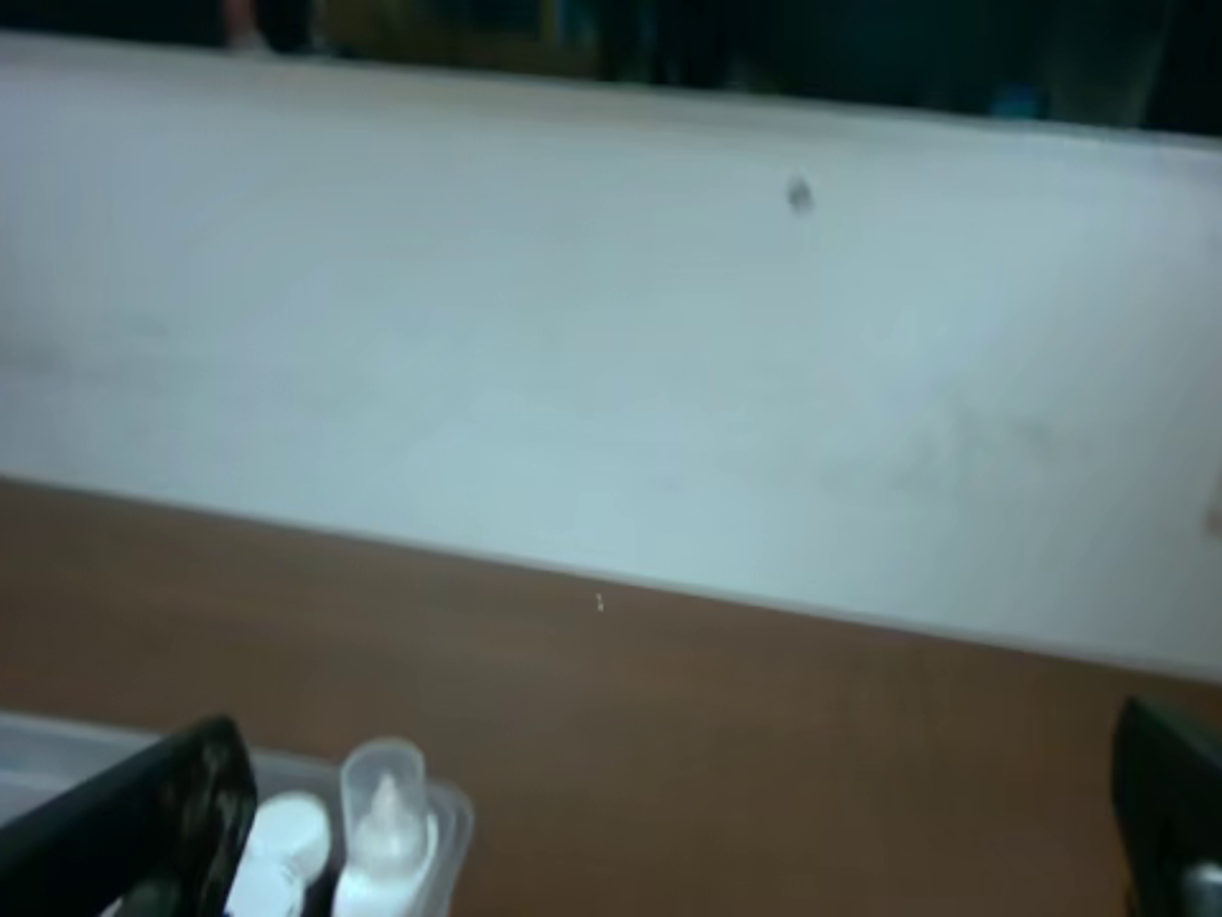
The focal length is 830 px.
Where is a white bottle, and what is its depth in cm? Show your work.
Pixel: (383, 775)
Opposite edges: (346, 827), (435, 832)
Apparent span = sqrt((435 - 346)^2 + (832 - 827)^2) = 89 px
True span: about 3.4 cm
Depth = focal length * true span / apparent span = 830 * 3.4 / 89 = 31.7 cm
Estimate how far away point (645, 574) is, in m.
0.73
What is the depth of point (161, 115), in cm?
64.4
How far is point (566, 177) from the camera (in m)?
0.62
